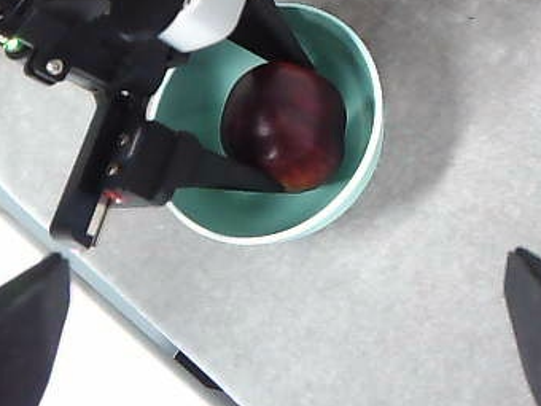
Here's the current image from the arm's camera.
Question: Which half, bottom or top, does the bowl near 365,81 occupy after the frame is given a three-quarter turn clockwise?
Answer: top

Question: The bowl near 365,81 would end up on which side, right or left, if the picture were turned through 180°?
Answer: left

